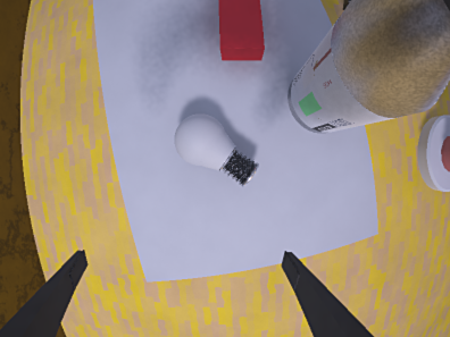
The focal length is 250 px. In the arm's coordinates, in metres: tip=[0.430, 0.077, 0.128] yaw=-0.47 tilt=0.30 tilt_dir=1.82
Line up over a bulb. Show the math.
Bulb: at (211, 148)
Where the gripper would land: (212, 203)
Error right in the image ≈ 0.002 m
Error up in the image ≈ 0.055 m
Image right, in the arm's axes = (cos(yaw), sin(yaw)) = (cos(-0.47), sin(-0.47)) = (0.892, -0.453)
Image up, in the arm's axes = (-sin(yaw), cos(yaw)) = (0.453, 0.892)
Move = error right * image right + error up * image up = 0.002 * (0.892, -0.453) + 0.055 * (0.453, 0.892) = (0.027, 0.048) m
Target = tip + move = (0.430, 0.077) + (0.027, 0.048) = (0.457, 0.125) m
Distance to move = sqrt(0.027^2 + 0.048^2) = 0.055 m
Lined up already (within 0.02 m)? 0.055 >= 0.02, so no
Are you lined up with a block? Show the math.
Block: at (240, 18)
Where the gripper would land: (212, 203)
Error right in the image ≈ 0.028 m
Error up in the image ≈ 0.176 m
Image right, in the arm's axes = (cos(yaw), sin(yaw)) = (cos(-0.47), sin(-0.47)) = (0.892, -0.453)
Image up, in the arm's axes = (-sin(yaw), cos(yaw)) = (0.453, 0.892)
Move = error right * image right + error up * image up = 0.028 * (0.892, -0.453) + 0.176 * (0.453, 0.892) = (0.105, 0.144) m
Target = tip + move = (0.430, 0.077) + (0.105, 0.144) = (0.535, 0.221) m
Distance to move = sqrt(0.105^2 + 0.144^2) = 0.178 m
Lined up (within 0.02 m)? 0.178 >= 0.02, so no
